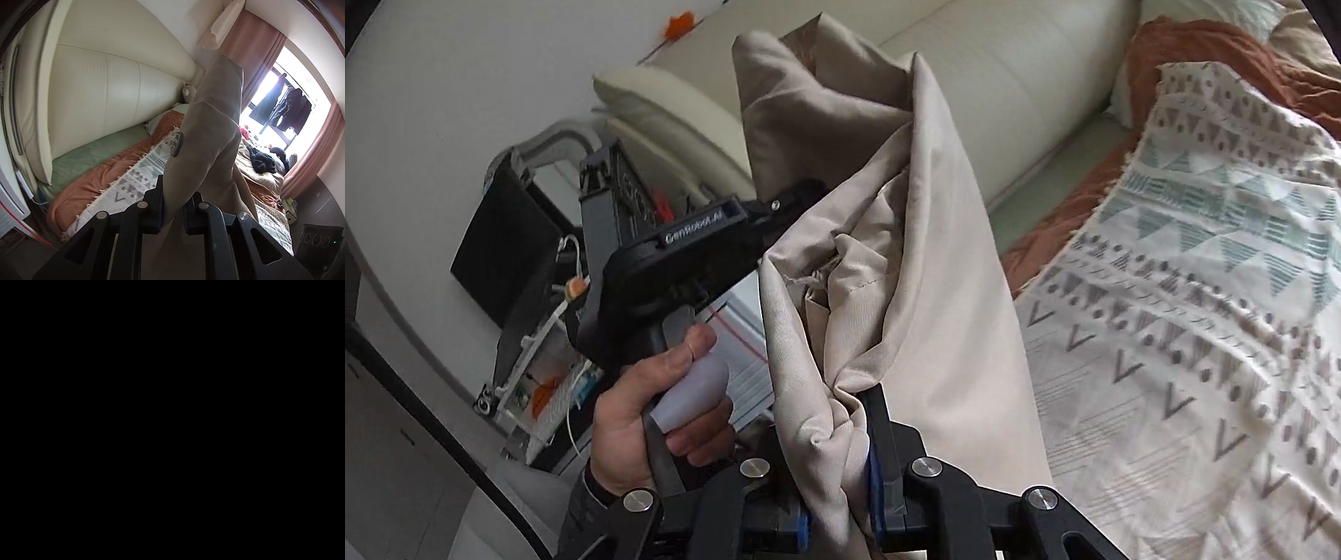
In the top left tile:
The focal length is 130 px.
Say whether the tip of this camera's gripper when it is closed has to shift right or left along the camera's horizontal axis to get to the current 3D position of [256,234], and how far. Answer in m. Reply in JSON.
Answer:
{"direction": "right", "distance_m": 0.049}

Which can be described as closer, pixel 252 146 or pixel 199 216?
pixel 199 216

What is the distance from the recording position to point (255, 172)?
1.161 m

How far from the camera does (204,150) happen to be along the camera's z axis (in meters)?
0.097

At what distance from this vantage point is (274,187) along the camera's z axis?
42.72 inches

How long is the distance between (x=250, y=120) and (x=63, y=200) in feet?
8.659

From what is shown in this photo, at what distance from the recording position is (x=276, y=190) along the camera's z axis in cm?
108.8

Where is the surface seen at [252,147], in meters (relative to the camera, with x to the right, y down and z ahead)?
(1.084, 0.029, 1.554)

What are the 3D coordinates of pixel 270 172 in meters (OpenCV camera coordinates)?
(1.174, 0.310, 1.239)

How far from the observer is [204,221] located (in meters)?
0.072

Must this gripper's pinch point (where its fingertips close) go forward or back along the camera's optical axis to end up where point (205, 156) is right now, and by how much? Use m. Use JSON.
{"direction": "back", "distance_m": 0.034}

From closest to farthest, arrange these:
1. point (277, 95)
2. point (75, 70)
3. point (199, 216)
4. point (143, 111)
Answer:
point (199, 216) → point (75, 70) → point (143, 111) → point (277, 95)

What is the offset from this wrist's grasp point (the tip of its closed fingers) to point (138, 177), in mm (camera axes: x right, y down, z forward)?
(-137, 94, 395)

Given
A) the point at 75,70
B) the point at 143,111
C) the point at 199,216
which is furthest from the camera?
the point at 143,111

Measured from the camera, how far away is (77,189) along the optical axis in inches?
13.12

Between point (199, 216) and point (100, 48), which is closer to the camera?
point (199, 216)

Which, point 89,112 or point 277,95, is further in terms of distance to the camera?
point 277,95

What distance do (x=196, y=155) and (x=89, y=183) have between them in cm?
43.0

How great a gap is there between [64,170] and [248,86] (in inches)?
73.99

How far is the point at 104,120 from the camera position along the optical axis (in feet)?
1.575

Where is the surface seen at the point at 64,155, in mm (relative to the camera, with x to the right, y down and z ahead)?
(-409, 36, 390)

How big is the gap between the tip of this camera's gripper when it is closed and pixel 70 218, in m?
0.347

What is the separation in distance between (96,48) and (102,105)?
0.693ft

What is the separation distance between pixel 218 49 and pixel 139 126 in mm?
1507

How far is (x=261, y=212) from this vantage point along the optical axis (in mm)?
788

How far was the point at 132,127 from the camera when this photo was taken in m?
0.817

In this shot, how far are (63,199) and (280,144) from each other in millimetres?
3165
